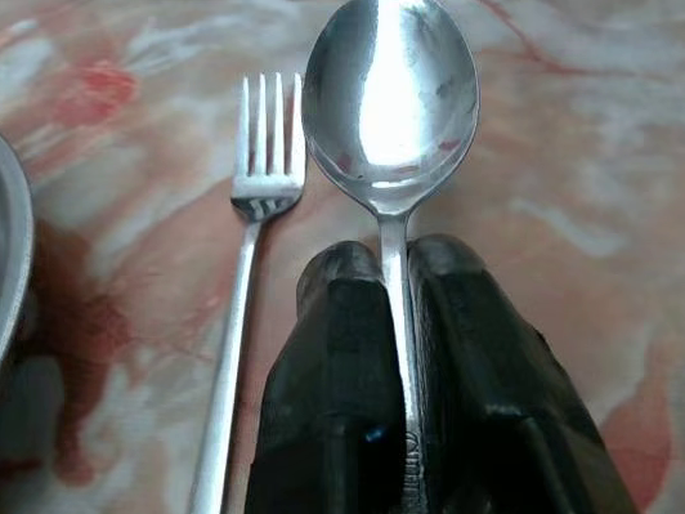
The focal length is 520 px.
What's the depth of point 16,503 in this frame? Approx. 11.8 cm.
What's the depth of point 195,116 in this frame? Approx. 19.6 cm.
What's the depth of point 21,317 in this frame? Approx. 11.3 cm.
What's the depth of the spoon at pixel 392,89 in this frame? Approx. 12.2 cm.
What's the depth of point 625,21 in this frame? Approx. 20.5 cm.
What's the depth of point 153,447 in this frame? Approx. 12.2 cm.
